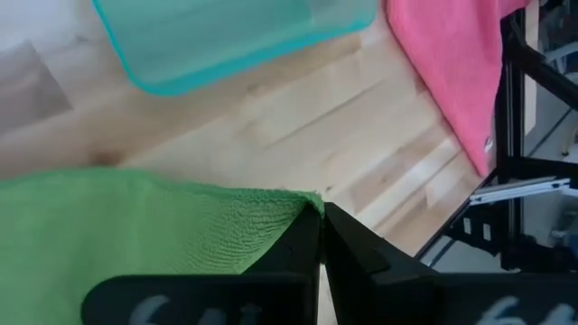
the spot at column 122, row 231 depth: 20.6 centimetres.
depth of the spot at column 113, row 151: 19.8 centimetres.
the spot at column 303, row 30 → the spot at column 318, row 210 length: 22.0 centimetres.
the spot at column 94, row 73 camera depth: 18.5 centimetres.
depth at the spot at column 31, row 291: 18.5 centimetres.
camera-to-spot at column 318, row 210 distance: 9.7 centimetres.
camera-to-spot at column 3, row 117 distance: 16.5 centimetres.
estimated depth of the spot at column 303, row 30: 26.7 centimetres.
